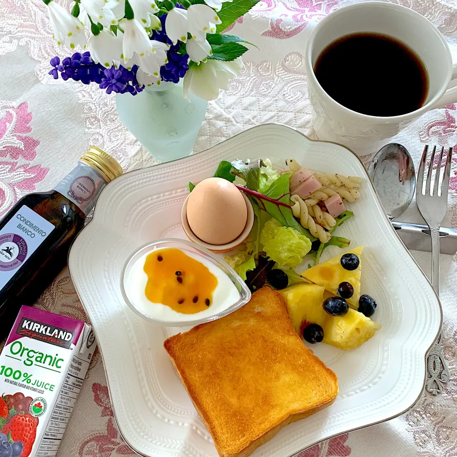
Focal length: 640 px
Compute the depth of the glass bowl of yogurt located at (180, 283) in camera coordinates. ~45.4 centimeters
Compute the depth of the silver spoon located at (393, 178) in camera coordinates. ~49.4 centimeters
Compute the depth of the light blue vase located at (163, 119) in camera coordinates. ~45.2 centimeters
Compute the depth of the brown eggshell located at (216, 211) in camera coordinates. ~44.9 centimeters
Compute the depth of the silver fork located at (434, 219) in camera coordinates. ~48.2 centimeters
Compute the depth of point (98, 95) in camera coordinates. ~52.3 centimeters
